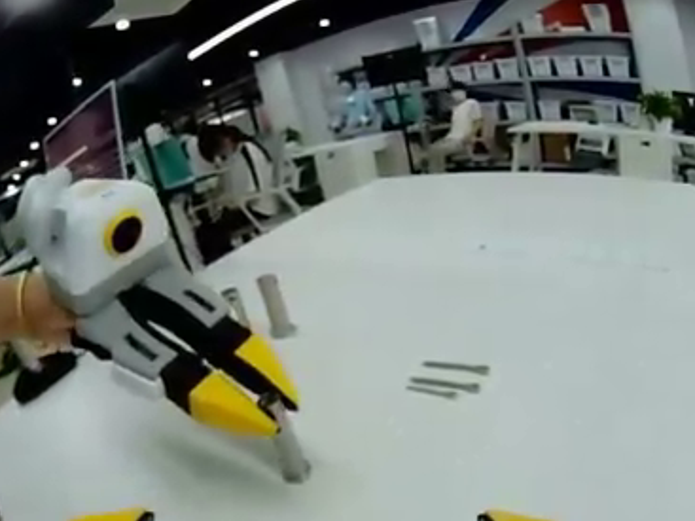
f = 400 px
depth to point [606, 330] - 293 millimeters
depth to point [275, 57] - 5547 millimeters
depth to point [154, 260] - 229 millimeters
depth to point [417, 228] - 659 millimeters
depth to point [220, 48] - 5328 millimeters
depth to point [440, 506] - 179 millimeters
